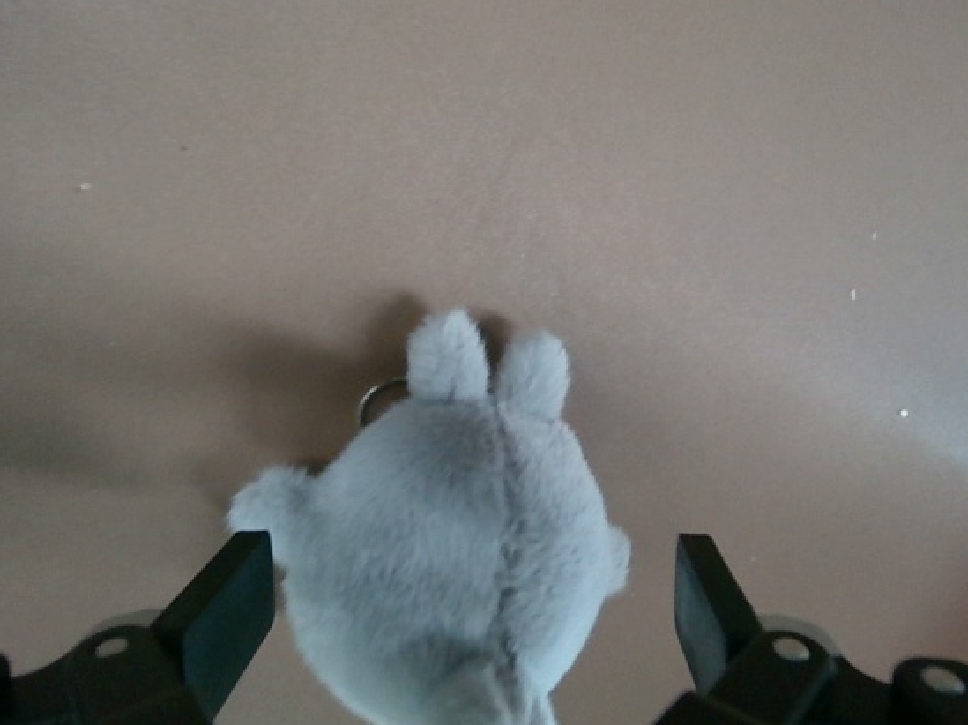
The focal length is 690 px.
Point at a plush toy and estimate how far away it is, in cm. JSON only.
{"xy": [454, 558], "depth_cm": 15.9}
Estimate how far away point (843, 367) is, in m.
0.277
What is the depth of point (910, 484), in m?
0.310
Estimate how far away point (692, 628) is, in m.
0.136
